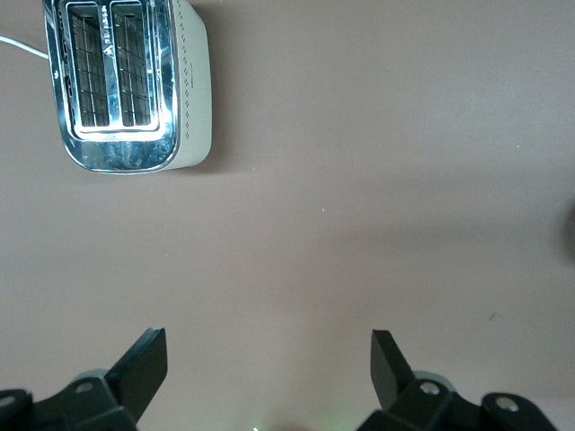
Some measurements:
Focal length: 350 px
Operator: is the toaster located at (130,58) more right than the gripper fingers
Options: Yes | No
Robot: No
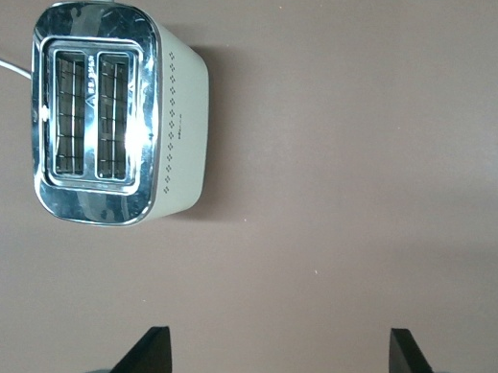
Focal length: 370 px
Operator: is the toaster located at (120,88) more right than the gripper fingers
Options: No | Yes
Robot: No
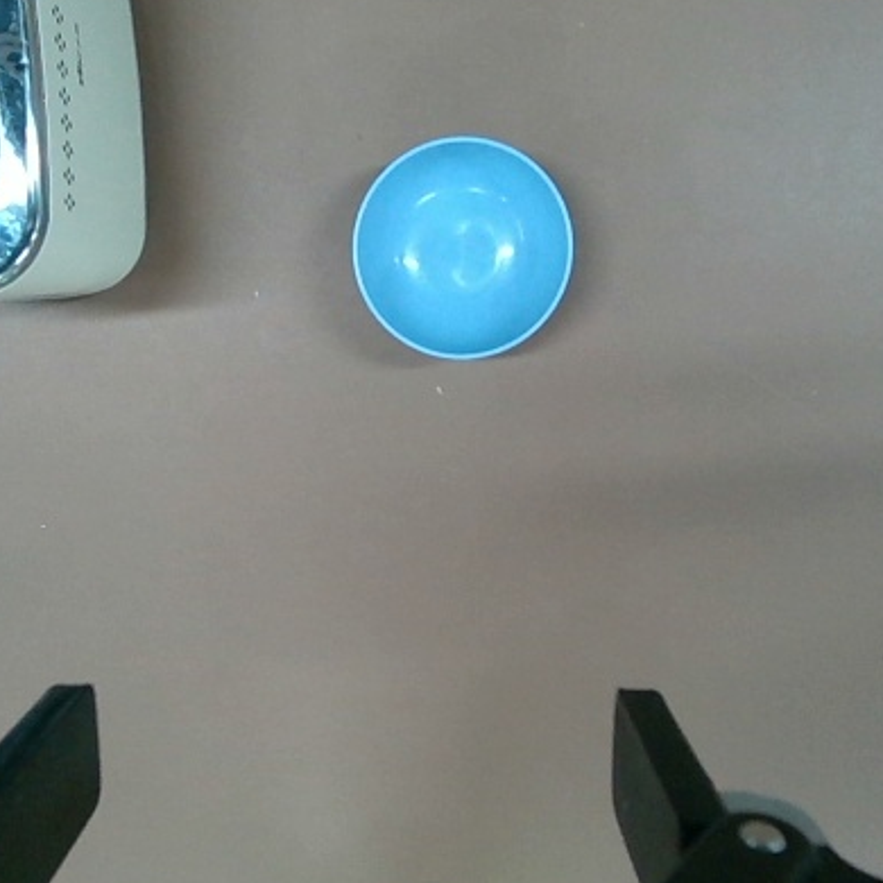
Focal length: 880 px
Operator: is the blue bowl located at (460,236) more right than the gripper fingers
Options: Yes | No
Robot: Yes
